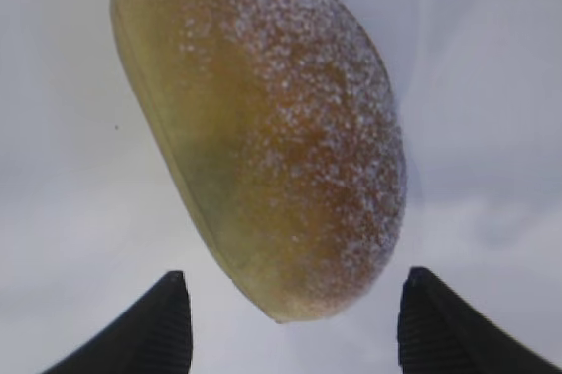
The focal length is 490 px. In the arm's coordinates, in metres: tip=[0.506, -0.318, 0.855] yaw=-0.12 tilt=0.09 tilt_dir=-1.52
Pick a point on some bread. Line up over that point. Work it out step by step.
Bread: at (276, 150)
Going straight down, the gripper lands at: (292, 277)
Gap right in the image ≈ -0.003 m
Gap up in the image ≈ 0.036 m
Image right, in the arm's axes = (cos(yaw), sin(yaw)) = (cos(-0.12), sin(-0.12)) = (0.993, -0.120)
Image up, in the arm's axes = (-sin(yaw), cos(yaw)) = (0.120, 0.993)
Move = gap right * image right + gap up * image up = -0.003 * (0.993, -0.120) + 0.036 * (0.120, 0.993) = (0.001, 0.036) m
New position = tip + move = (0.506, -0.318) + (0.001, 0.036) = (0.507, -0.282) m
Length of the move = sqrt(0.001^2 + 0.036^2) = 0.036 m
Lined up before moving (within 0.02 m)? 0.036 >= 0.02, so no
